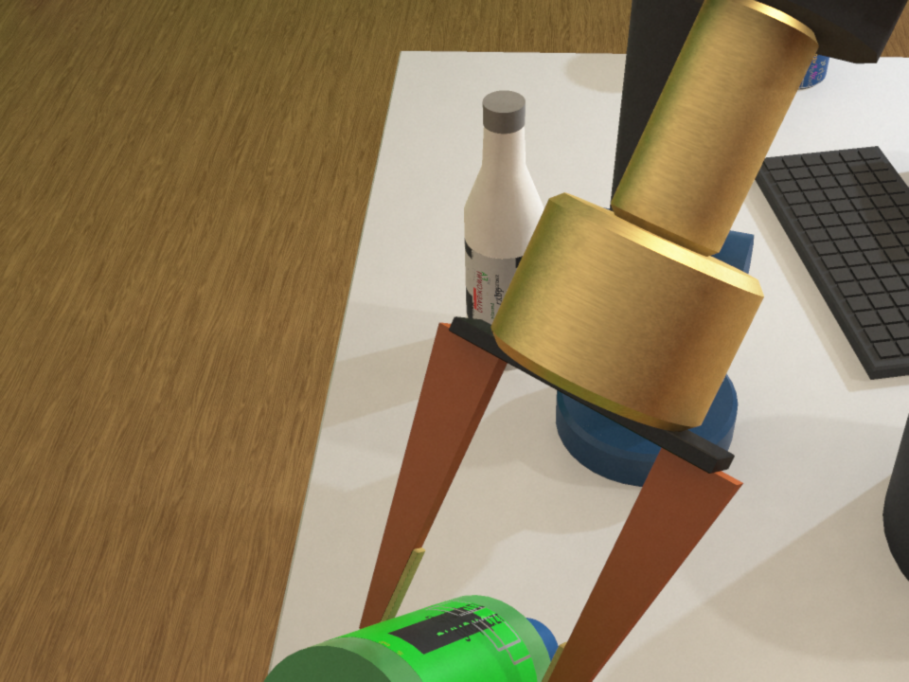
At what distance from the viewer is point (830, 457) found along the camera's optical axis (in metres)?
0.903

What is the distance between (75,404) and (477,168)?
1.370 meters

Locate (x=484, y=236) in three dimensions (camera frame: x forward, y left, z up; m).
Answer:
(0.895, -0.022, 0.077)

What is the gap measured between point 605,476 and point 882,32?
545 millimetres

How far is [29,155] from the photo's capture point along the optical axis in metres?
2.955

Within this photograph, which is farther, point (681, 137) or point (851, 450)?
point (851, 450)

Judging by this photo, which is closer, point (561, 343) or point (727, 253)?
point (561, 343)

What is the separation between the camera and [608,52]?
10.690ft

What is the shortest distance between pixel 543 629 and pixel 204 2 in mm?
3314

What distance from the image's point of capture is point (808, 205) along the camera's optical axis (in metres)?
1.110

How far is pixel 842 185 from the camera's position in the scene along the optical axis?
1.131 m

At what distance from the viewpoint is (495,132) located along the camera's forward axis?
2.787ft

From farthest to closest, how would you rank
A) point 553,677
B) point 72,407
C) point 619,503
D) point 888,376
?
point 72,407, point 888,376, point 619,503, point 553,677

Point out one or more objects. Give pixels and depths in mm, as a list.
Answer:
- bottle [498,207]: 882 mm

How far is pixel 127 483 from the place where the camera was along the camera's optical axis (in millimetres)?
2158

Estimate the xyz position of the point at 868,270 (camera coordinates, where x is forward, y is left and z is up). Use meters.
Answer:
(1.038, -0.354, 0.060)

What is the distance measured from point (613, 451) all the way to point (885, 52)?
2703 mm

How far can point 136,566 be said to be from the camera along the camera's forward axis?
202.1cm
